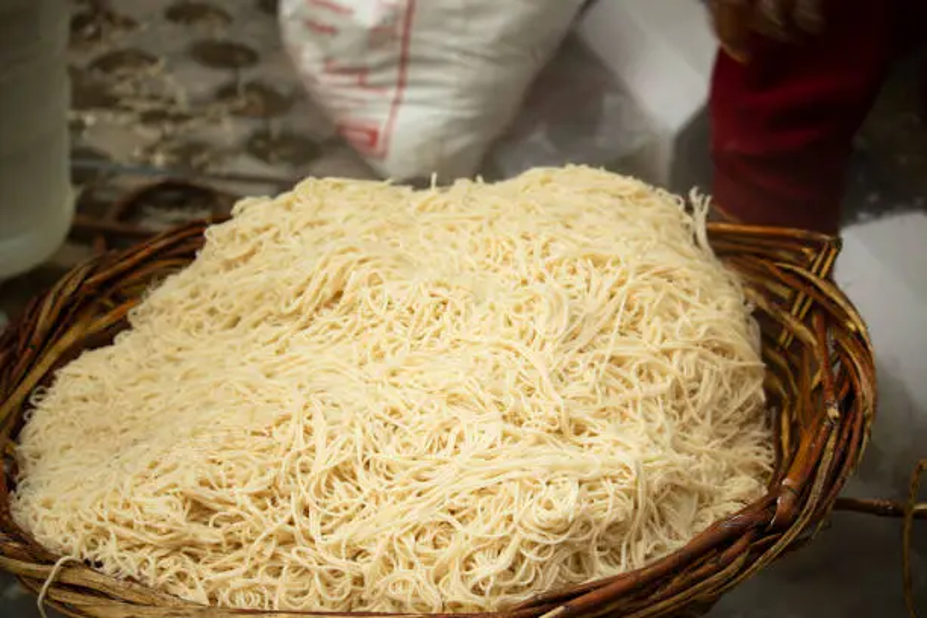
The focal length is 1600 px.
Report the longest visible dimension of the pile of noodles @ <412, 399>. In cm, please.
47.0 centimetres.
